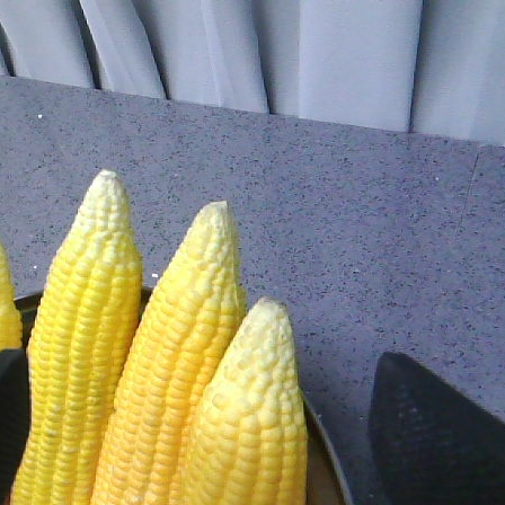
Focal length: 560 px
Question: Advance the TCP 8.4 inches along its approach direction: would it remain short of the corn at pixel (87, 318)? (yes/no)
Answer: no

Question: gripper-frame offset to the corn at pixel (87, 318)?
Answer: left 1.8 inches, down 1.2 inches and forward 3.7 inches

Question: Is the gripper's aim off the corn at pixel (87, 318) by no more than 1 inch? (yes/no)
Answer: no

